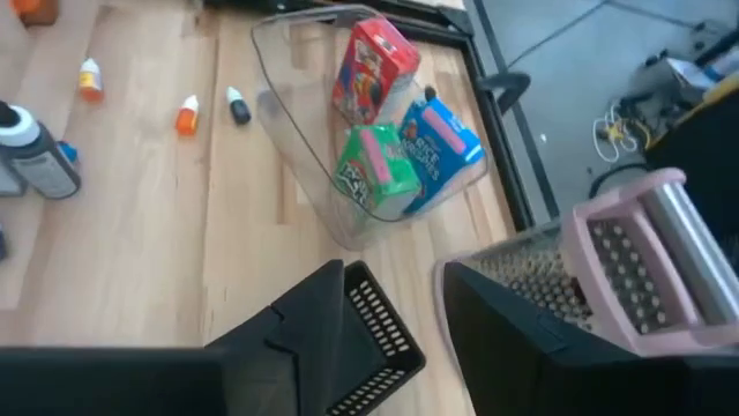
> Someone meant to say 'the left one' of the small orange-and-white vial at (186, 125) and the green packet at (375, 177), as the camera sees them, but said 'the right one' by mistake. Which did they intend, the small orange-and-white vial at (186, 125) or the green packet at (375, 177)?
the small orange-and-white vial
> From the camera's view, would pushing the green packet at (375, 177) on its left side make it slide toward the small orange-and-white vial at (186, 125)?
no
